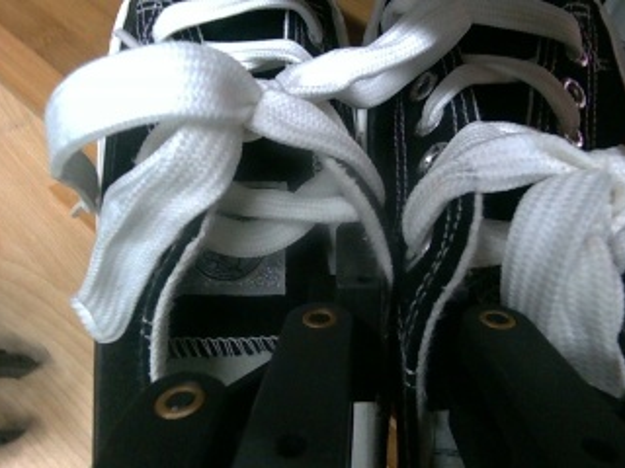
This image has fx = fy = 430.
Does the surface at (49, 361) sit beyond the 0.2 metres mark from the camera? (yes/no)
Yes
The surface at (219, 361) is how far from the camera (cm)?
Around 11 centimetres.
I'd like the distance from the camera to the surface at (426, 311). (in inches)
Estimated at 3 inches.
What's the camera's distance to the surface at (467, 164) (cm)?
9 centimetres from the camera.
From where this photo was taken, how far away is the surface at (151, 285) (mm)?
Estimated at 92 millimetres.
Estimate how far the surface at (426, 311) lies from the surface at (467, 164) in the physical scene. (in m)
I get 0.03 metres.
